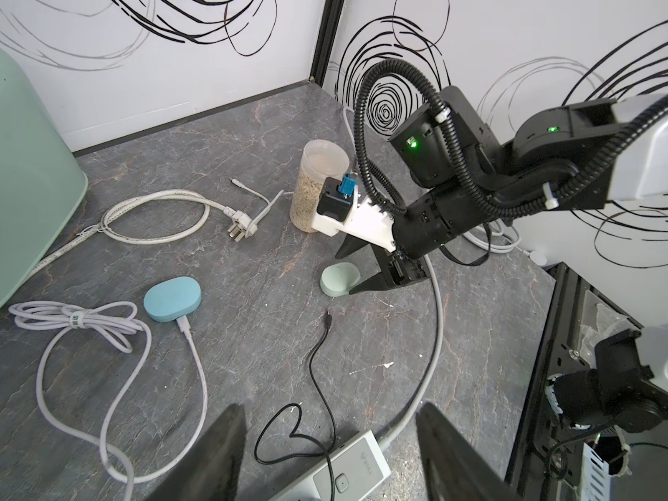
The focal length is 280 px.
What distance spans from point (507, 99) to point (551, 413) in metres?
0.51

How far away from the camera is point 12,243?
0.27 meters

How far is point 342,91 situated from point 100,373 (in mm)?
736

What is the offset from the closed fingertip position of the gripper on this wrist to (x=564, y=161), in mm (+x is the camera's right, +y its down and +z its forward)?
(169, -112, 113)

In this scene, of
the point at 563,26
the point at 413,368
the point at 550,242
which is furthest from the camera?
the point at 550,242

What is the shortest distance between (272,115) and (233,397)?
1.677 ft

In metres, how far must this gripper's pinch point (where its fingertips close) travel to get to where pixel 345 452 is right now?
0.24

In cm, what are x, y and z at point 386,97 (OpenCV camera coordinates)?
(12.6, -34.6, 68.4)

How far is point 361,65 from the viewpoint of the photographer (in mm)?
685

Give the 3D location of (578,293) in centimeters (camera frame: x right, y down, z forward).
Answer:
(49.7, 8.2, 57.8)

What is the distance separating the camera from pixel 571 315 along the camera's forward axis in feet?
1.76

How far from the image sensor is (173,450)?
27.2cm

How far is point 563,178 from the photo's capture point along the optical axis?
0.684 ft

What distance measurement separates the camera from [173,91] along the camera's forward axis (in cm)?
49.8

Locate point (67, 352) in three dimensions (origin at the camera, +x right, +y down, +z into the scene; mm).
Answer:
(-278, 100, 286)

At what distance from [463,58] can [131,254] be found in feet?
2.15

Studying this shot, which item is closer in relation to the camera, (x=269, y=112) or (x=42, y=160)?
(x=42, y=160)

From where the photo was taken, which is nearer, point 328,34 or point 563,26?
point 563,26

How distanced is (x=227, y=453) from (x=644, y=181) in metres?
0.28

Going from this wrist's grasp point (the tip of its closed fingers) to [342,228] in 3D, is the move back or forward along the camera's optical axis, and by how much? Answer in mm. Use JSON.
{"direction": "forward", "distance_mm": 216}

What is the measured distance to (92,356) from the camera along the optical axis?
0.954 ft

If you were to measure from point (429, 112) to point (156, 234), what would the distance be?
0.36 meters

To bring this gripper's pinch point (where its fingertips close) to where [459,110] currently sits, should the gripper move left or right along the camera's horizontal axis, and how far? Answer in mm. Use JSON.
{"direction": "right", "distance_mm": 101}

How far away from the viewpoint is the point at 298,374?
0.34 metres

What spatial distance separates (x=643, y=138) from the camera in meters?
0.18

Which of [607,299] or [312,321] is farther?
[607,299]

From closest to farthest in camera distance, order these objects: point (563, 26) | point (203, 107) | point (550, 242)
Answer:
point (563, 26)
point (203, 107)
point (550, 242)
